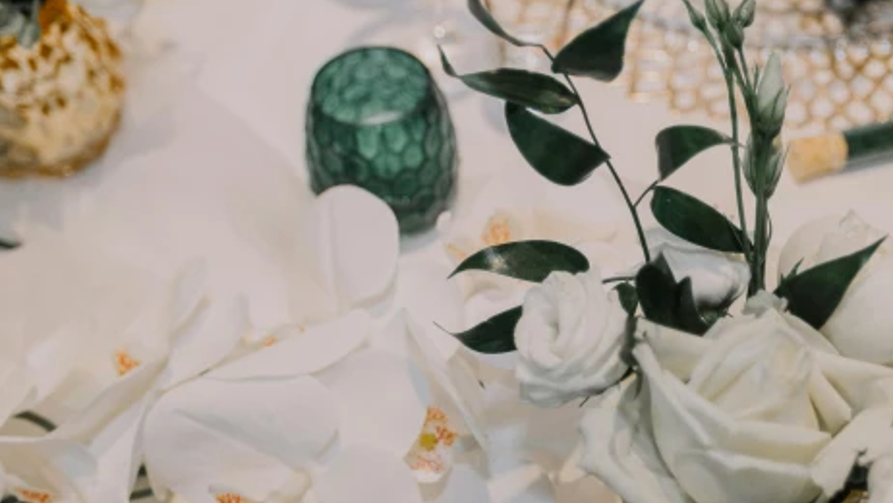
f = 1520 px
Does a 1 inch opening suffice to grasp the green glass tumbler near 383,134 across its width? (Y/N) N
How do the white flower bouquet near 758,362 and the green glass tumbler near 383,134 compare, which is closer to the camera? The white flower bouquet
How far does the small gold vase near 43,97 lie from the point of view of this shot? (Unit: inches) About 27.9 inches
